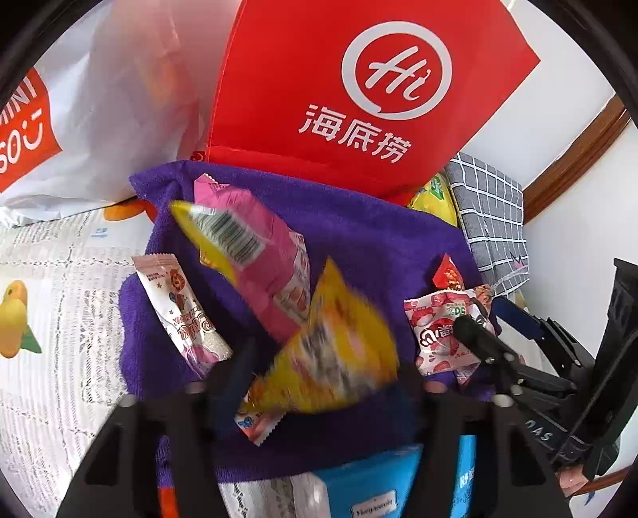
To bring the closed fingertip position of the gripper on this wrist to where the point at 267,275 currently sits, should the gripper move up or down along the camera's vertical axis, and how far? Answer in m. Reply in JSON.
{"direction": "up", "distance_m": 0.035}

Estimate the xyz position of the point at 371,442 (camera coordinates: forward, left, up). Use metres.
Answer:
(0.128, -0.036, -0.106)

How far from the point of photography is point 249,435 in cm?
11.7

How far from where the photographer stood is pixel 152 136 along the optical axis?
0.127 meters

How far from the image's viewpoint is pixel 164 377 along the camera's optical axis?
103 millimetres

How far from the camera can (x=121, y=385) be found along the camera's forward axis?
0.105 meters

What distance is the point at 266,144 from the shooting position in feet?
0.552

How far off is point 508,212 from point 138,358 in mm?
580

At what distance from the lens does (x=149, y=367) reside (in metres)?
0.098

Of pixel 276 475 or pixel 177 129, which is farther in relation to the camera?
pixel 177 129

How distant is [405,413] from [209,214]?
0.104 meters

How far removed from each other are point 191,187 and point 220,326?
0.331ft

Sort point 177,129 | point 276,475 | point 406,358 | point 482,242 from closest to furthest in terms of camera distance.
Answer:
point 276,475 < point 177,129 < point 406,358 < point 482,242

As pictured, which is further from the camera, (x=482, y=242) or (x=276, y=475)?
(x=482, y=242)

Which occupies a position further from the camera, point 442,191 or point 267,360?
point 442,191

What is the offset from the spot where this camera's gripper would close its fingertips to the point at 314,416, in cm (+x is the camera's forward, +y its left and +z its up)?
(1.3, 0.0, -5.7)

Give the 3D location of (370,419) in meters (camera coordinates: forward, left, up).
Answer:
(0.154, -0.040, -0.104)

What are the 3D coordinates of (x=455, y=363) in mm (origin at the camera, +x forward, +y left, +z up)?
(180, -122, -76)

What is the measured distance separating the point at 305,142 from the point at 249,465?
216 millimetres

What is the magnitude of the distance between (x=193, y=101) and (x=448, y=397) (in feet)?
0.846

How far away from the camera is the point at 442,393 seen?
0.069m

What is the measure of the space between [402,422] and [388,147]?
19.9cm

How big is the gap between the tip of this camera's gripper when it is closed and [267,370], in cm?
4.2

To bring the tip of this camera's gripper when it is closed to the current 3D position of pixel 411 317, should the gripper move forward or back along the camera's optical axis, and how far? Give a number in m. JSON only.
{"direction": "forward", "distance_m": 0.081}

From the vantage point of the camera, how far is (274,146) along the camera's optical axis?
17.1cm

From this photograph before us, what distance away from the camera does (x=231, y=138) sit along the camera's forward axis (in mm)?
156

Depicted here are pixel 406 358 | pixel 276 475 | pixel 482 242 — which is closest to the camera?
pixel 276 475
